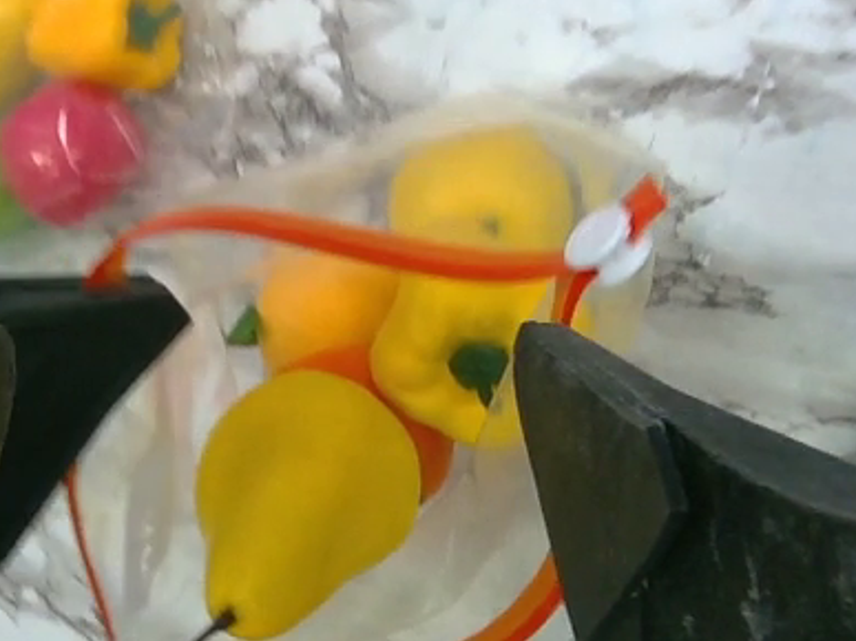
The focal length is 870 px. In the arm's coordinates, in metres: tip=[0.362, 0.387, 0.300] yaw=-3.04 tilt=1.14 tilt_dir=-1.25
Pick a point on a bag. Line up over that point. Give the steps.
Bag: at (45, 58)
Where the gripper would land: (480, 377)
Offset right in the picture ≈ -0.254 m
Offset up in the picture ≈ 0.188 m
Picture right, in the arm's axes = (cos(yaw), sin(yaw)) = (cos(-3.04), sin(-3.04)) = (-0.995, -0.101)
Picture up, in the arm's axes = (-sin(yaw), cos(yaw)) = (0.101, -0.995)
Move = offset right * picture right + offset up * picture up = -0.254 * (-0.995, -0.101) + 0.188 * (0.101, -0.995) = (0.272, -0.161) m
Target = tip + move = (0.362, 0.387) + (0.272, -0.161) = (0.634, 0.226) m
Length of the move = sqrt(0.272^2 + (-0.161)^2) = 0.316 m
Already lined up (within 0.02 m)? 0.316 >= 0.02, so no
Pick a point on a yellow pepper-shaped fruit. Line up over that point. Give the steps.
Yellow pepper-shaped fruit: at (105, 29)
Where the gripper would land: (480, 377)
Offset right in the picture ≈ -0.208 m
Offset up in the picture ≈ 0.194 m
Picture right, in the arm's axes = (cos(yaw), sin(yaw)) = (cos(-3.04), sin(-3.04)) = (-0.995, -0.101)
Picture up, in the arm's axes = (-sin(yaw), cos(yaw)) = (0.101, -0.995)
Move = offset right * picture right + offset up * picture up = -0.208 * (-0.995, -0.101) + 0.194 * (0.101, -0.995) = (0.227, -0.172) m
Target = tip + move = (0.362, 0.387) + (0.227, -0.172) = (0.589, 0.215) m
Length of the move = sqrt(0.227^2 + (-0.172)^2) = 0.285 m
Already lined up (within 0.02 m)? 0.285 >= 0.02, so no
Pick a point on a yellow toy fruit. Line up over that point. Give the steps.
Yellow toy fruit: at (310, 471)
Where the gripper would land: (480, 377)
Offset right in the picture ≈ -0.038 m
Offset up in the picture ≈ -0.028 m
Picture right, in the arm's axes = (cos(yaw), sin(yaw)) = (cos(-3.04), sin(-3.04)) = (-0.995, -0.101)
Picture up, in the arm's axes = (-sin(yaw), cos(yaw)) = (0.101, -0.995)
Move = offset right * picture right + offset up * picture up = -0.038 * (-0.995, -0.101) + (-0.028) * (0.101, -0.995) = (0.035, 0.032) m
Target = tip + move = (0.362, 0.387) + (0.035, 0.032) = (0.397, 0.419) m
Length of the move = sqrt(0.035^2 + 0.032^2) = 0.047 m
Already lined up (within 0.02 m)? 0.047 >= 0.02, so no
